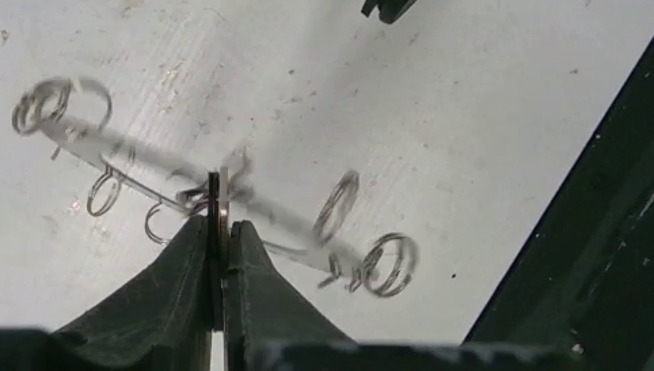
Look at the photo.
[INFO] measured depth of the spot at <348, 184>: 452 mm
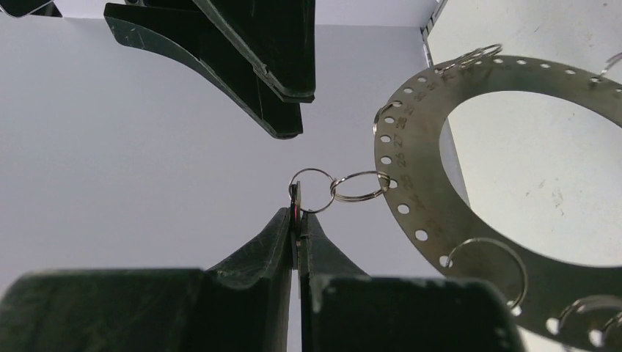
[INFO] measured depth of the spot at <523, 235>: 523 mm
